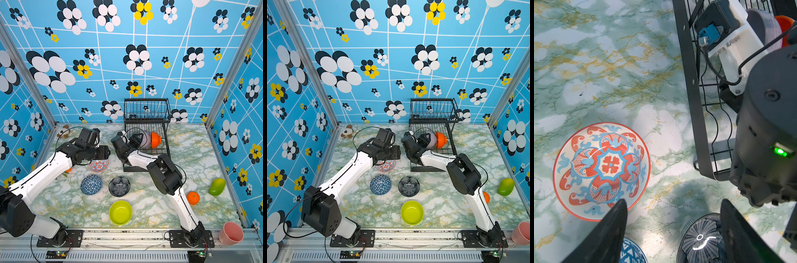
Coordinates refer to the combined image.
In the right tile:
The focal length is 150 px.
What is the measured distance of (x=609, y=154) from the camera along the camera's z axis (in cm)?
25.7

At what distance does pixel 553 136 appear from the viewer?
24.8 cm

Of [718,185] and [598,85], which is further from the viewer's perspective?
[718,185]

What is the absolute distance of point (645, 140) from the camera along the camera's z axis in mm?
280

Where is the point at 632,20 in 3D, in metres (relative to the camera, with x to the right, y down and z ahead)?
(-0.068, -0.214, 0.293)

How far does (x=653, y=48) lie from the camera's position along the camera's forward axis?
0.981 feet

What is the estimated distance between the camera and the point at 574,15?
0.268m

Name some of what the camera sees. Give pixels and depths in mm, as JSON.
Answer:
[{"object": "flowered bowl", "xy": [601, 170], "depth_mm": 253}, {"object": "black bowl", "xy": [701, 239], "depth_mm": 272}]

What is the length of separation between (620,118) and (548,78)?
0.134 m

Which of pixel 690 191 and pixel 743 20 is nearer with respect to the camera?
pixel 743 20

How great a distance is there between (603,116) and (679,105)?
14.7 centimetres

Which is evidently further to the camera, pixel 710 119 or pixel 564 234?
pixel 710 119

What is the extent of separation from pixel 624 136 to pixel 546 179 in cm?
13.6

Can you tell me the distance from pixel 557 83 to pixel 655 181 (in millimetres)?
236

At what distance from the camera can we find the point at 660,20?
1.014ft

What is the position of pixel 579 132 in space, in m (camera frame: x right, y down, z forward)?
(-0.119, 0.001, 0.207)

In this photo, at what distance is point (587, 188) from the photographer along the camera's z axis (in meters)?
0.237

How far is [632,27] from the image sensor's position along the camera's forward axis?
0.958 ft
